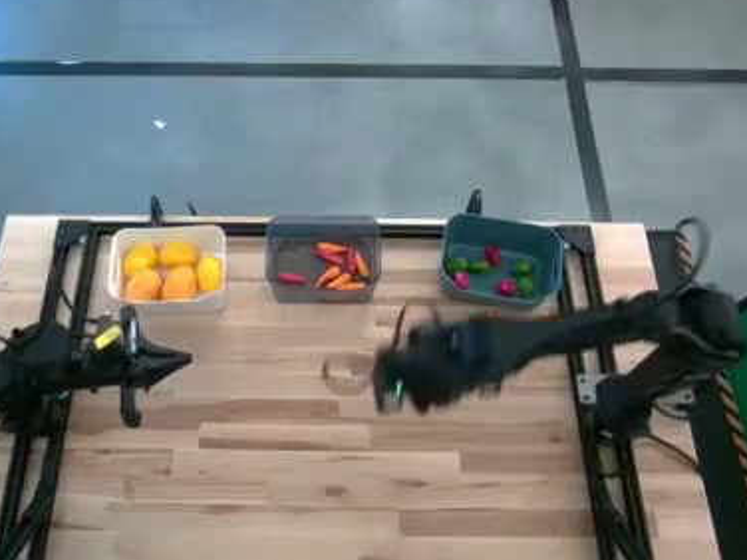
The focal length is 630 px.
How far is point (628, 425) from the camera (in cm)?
90.6
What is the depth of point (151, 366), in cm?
89.1
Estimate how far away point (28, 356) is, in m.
0.794
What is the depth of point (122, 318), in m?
0.924
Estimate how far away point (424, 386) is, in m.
0.768
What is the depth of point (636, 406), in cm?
87.7
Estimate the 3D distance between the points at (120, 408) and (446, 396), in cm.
42.9
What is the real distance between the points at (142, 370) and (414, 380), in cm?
37.3
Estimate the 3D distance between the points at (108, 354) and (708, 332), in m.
0.713
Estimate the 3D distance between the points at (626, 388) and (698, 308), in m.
0.216
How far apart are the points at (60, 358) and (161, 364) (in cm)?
14.1
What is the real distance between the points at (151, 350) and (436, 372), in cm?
40.7
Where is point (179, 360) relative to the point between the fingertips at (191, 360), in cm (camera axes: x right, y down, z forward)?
-1.5, -0.1, -1.2
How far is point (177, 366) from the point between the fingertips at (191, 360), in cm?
2.2
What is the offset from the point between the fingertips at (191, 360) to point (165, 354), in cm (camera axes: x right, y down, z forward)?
-3.5, -0.9, -1.2
